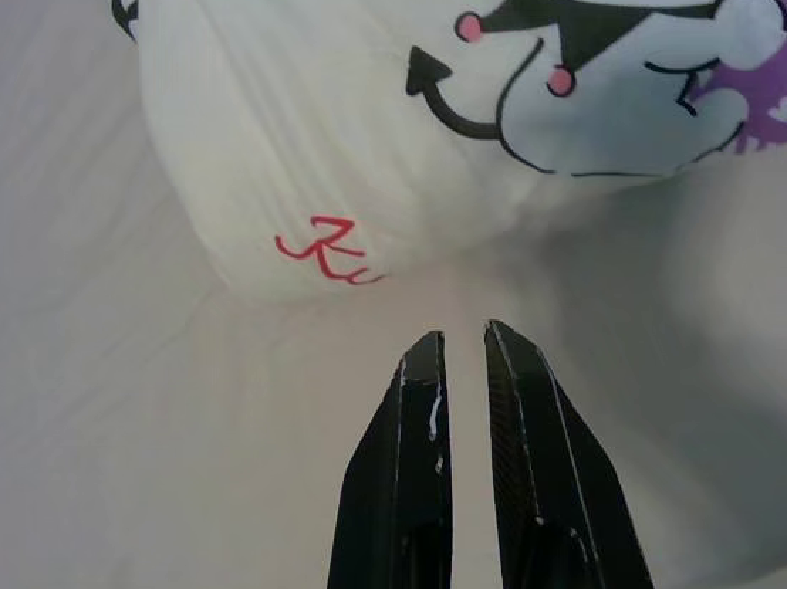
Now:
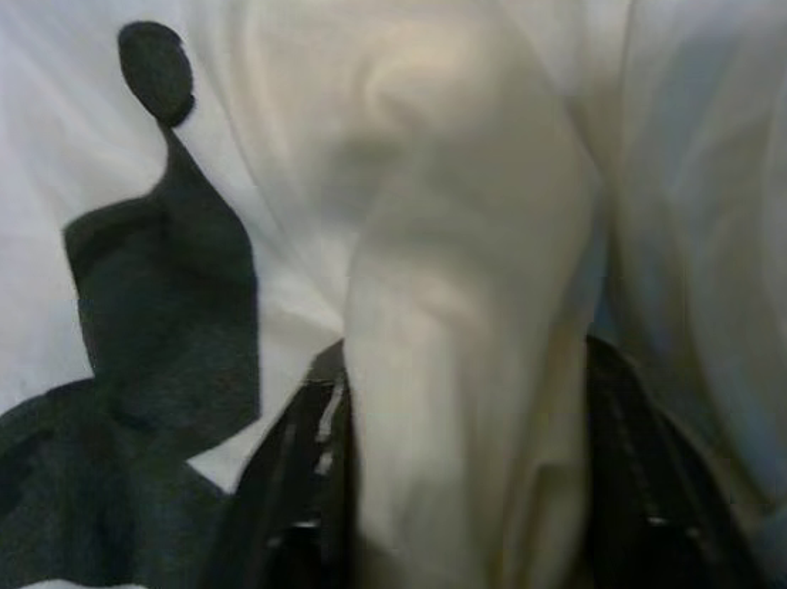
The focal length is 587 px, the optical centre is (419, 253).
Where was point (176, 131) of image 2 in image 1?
out of view
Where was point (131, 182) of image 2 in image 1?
out of view
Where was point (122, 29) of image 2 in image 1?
out of view
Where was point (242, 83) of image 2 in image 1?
out of view
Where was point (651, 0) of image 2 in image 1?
out of view
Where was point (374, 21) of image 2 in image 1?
out of view
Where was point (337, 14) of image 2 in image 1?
out of view
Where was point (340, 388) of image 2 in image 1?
on the gripper
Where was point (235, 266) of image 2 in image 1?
out of view
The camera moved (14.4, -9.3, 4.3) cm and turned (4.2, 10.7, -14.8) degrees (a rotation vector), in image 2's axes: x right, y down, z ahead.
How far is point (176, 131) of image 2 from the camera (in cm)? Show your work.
Match in image 1: out of view, so can't triangulate
Depth ≈ 12.4 cm
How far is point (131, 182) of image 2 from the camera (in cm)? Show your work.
Match in image 1: out of view, so can't triangulate
Depth ≈ 12.9 cm
